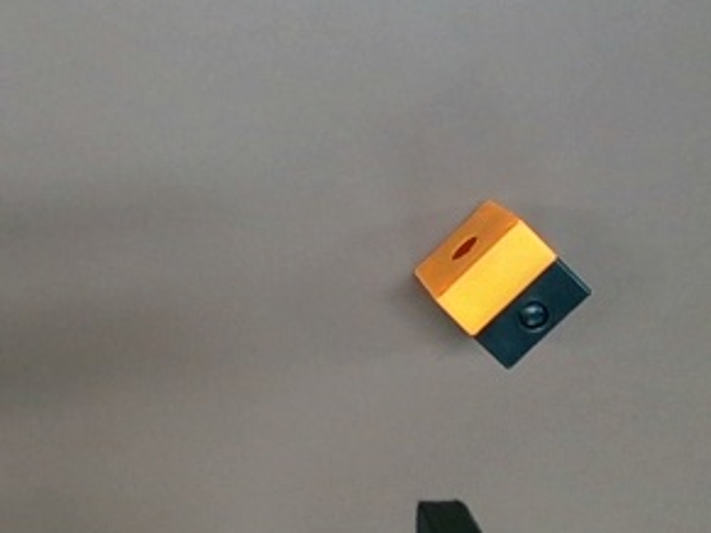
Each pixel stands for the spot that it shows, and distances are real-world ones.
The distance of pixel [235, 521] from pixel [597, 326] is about 29.2 cm.
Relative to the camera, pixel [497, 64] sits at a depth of 64.5 cm.
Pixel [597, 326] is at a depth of 70.0 cm.
